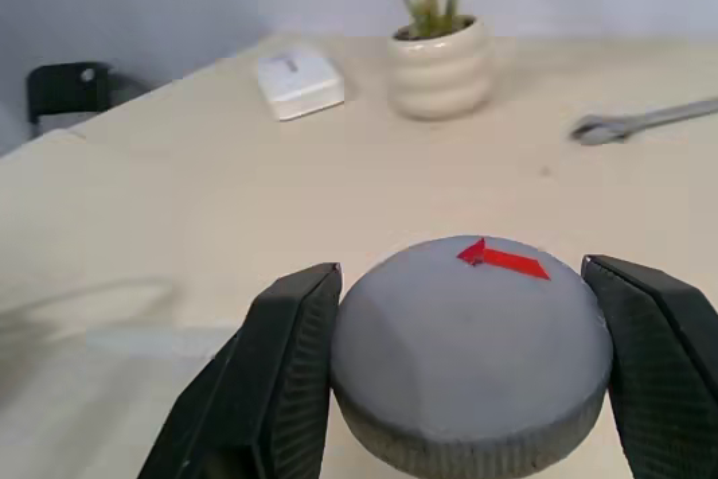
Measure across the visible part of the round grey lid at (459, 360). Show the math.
True size ≈ 4.4 cm
Endpoints: (331, 360), (611, 360)
Apparent size = 611 - 331 = 280 px
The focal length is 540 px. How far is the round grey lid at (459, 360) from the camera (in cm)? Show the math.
Depth = focal length * true size / apparent size = 540 * 4.4 / 280 = 8.5 cm
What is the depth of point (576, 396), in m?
0.075
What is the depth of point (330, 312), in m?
0.091
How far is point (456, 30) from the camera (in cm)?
50.3
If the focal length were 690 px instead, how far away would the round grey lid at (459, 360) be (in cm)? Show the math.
Depth = focal length * true size / apparent size = 690 * 4.4 / 280 = 10.8 cm
